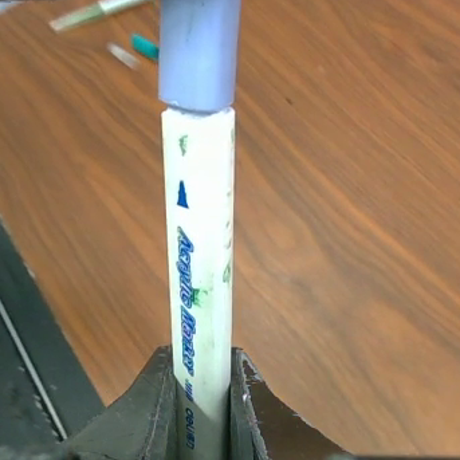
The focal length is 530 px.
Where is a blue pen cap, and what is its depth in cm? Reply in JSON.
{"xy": [200, 7], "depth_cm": 7.9}
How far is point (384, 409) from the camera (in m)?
0.331
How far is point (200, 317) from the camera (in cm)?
10.4
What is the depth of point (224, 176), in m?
0.093
